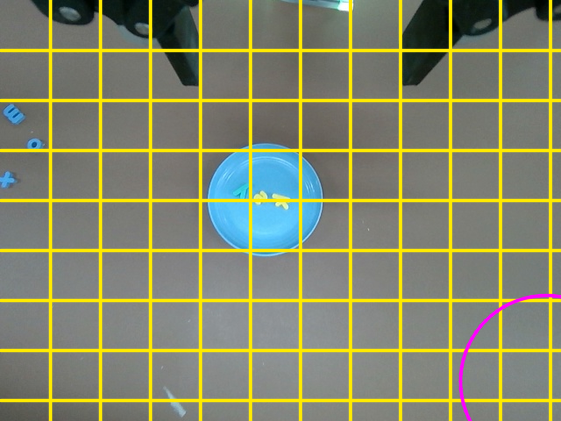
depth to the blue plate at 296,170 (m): 0.611
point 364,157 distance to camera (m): 0.630
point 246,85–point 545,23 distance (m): 0.620
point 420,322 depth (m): 0.575
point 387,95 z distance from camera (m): 0.654
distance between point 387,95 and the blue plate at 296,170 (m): 0.236
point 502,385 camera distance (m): 0.558
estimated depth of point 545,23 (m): 0.687
